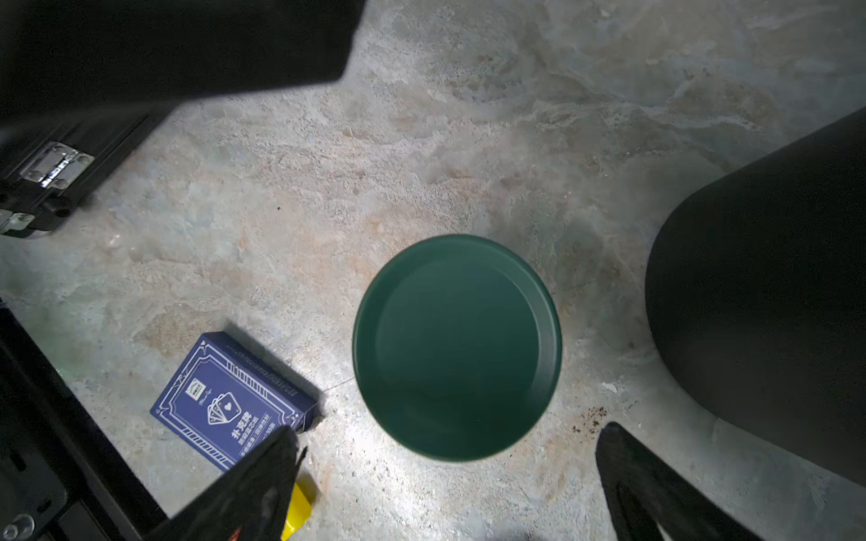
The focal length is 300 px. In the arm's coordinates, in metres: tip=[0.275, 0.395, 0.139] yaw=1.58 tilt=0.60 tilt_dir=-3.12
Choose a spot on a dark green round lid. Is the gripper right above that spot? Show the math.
Dark green round lid: at (458, 341)
Where the gripper would land: (443, 407)
Error right in the picture ≈ 0.007 m
Error up in the picture ≈ 0.026 m
Picture right, in the arm's axes = (cos(yaw), sin(yaw)) = (cos(1.58), sin(1.58)) = (-0.009, 1.000)
Picture up, in the arm's axes = (-sin(yaw), cos(yaw)) = (-1.000, -0.009)
Move = error right × picture right + error up × picture up = 0.007 × (-0.009, 1.000) + 0.026 × (-1.000, -0.009) = (-0.026, 0.007) m
Goal = tip + move = (0.275, 0.395) + (-0.026, 0.007) = (0.249, 0.402) m
Distance to move = √((-0.026)² + 0.007²) = 0.027 m
Lined up (within 0.02 m)? 0.027 ≥ 0.02, so no
